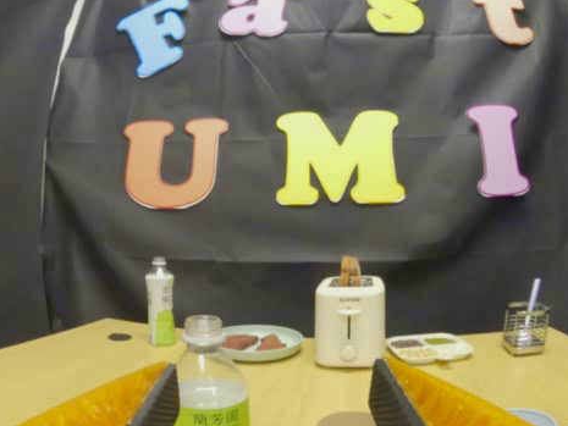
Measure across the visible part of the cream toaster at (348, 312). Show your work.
Real size ≈ 11.3 cm
Edges: (315, 312), (384, 312)
Apparent size = 384 − 315 = 69 px
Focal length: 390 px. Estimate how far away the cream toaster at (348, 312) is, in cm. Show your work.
Depth = focal length × real size / apparent size = 390 × 11.3 / 69 = 63.9 cm
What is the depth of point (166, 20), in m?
1.09
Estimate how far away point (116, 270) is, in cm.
95.6
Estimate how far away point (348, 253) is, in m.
0.96
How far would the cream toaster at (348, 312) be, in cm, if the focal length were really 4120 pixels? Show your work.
Depth = focal length × real size / apparent size = 4120 × 11.3 / 69 = 674.7 cm
